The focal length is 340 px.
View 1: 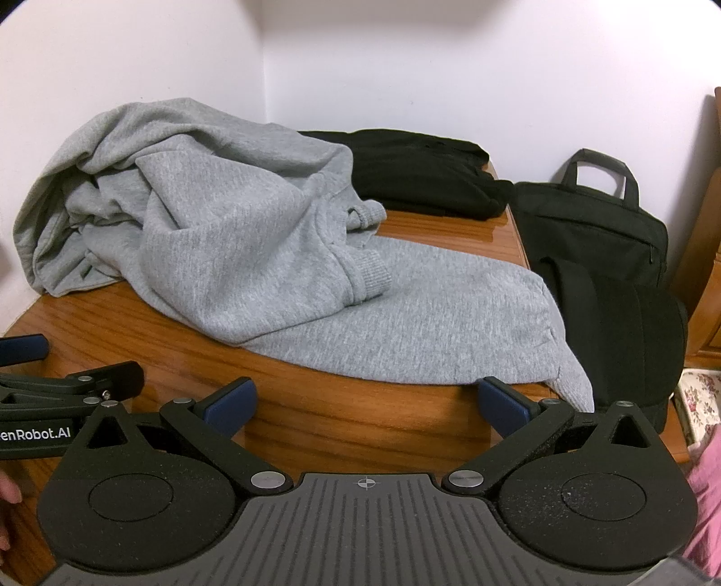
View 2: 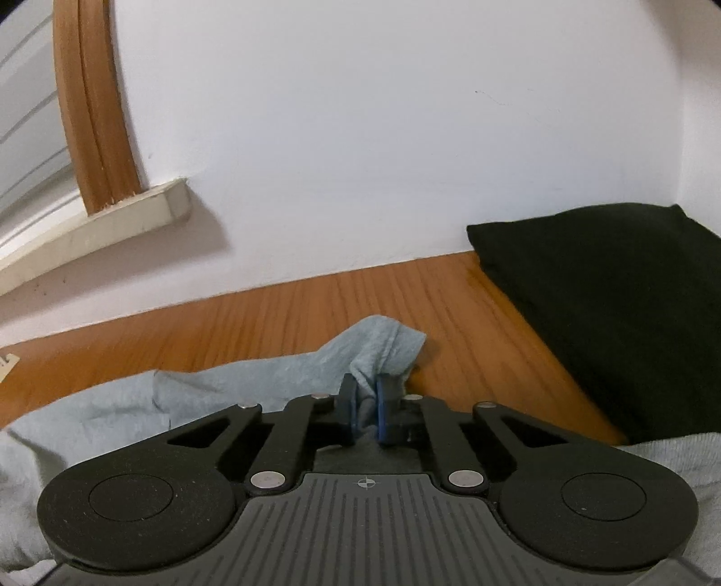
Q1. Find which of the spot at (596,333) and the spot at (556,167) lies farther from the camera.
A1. spot at (556,167)

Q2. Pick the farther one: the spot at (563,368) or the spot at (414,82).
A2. spot at (414,82)

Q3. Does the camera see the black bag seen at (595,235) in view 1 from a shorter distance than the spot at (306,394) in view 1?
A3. No.

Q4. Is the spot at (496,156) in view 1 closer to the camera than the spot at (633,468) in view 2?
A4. No.

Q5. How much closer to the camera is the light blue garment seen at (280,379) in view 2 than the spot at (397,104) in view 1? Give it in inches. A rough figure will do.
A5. 13

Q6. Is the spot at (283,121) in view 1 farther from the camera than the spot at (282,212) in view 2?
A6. Yes.

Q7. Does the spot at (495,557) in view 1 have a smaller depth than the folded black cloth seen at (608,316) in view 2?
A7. Yes.

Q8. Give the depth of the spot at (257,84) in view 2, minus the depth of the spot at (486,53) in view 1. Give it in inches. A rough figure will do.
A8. -8

